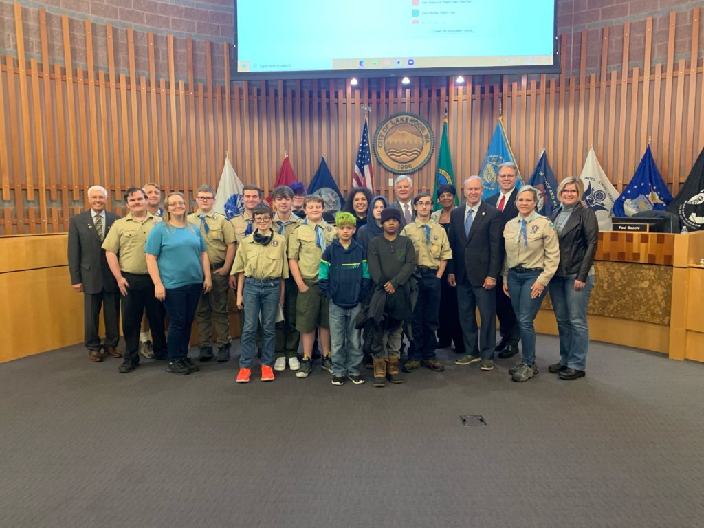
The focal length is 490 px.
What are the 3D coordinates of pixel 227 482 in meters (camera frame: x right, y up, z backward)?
(-0.57, -1.01, -2.26)

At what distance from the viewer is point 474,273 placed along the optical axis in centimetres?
381

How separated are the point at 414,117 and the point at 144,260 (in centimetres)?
455

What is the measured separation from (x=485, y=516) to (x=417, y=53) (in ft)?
18.7

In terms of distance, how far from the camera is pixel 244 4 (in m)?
6.27

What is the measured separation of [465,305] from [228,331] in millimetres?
2048

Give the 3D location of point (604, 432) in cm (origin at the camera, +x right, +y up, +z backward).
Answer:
(143, -95, -275)

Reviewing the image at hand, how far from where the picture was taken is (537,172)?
6.65 meters

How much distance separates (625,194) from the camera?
6.16m

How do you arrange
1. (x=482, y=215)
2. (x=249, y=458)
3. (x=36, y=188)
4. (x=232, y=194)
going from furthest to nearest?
(x=232, y=194) > (x=36, y=188) > (x=482, y=215) > (x=249, y=458)

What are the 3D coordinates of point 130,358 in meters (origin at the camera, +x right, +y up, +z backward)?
(-1.78, -0.76, -3.92)

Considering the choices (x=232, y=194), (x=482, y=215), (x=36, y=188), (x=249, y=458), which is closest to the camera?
(x=249, y=458)

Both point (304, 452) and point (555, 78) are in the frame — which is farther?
point (555, 78)

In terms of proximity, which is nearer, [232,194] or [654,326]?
[654,326]

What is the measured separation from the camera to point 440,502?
6.84 feet

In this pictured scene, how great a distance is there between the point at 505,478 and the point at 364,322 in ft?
4.75

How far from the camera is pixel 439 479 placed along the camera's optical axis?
227 cm

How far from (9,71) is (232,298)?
3.93m

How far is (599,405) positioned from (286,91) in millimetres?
5833

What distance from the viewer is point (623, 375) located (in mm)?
3691

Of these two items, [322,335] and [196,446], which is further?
[322,335]

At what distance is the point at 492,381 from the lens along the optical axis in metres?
3.61

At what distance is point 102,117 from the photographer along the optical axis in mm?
6254
